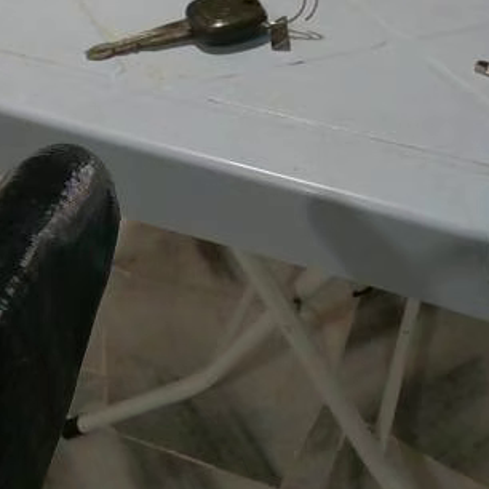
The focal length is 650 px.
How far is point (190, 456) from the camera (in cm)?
87.3
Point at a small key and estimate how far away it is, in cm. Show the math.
Position in the image: (224, 18)
Edge pixels: (88, 49), (265, 10)
Size in the image = sqrt((265 - 88)**2 + (49 - 10)**2) = 181 px
Actual size ~ 7.6 cm
Distance from the camera = focal length * actual size / size in the image = 650 * 7.6 / 181 = 27.3 cm
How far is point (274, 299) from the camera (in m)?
0.577
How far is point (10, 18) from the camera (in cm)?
29.6
